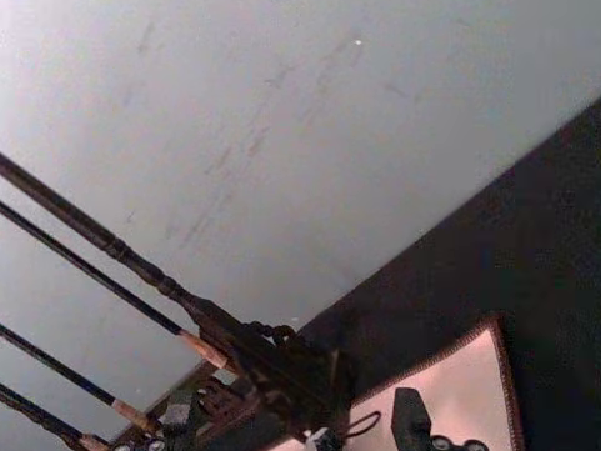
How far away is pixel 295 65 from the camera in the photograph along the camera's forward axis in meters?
0.389

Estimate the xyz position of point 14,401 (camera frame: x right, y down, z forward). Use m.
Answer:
(-0.258, 0.159, 0.420)

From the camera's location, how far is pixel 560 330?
0.838ft

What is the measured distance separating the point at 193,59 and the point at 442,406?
315 mm

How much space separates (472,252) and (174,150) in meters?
0.271

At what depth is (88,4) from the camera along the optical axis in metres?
0.389

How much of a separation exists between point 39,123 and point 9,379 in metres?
0.479

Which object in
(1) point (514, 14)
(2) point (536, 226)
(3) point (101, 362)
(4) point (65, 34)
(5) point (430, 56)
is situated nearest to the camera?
(2) point (536, 226)

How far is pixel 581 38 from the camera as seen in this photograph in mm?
345

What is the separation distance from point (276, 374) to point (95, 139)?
284mm

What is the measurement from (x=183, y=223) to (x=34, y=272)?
0.230m

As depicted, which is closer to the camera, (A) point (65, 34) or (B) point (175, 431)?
(B) point (175, 431)

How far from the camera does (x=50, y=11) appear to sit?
1.303 feet

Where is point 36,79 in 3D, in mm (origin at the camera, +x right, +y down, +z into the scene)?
(-237, -132, 433)

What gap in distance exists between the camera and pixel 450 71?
0.372 meters

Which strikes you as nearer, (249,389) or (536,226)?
(536,226)

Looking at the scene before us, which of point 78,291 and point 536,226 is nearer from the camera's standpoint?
point 536,226

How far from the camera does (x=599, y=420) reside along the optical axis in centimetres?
20.9

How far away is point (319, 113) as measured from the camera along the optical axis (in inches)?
16.02

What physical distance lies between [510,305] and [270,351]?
0.157m

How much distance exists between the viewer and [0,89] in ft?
1.458

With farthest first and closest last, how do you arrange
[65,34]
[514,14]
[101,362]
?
[101,362] → [65,34] → [514,14]

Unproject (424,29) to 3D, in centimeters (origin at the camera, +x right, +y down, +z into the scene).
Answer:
(8.7, -13.9, 35.9)
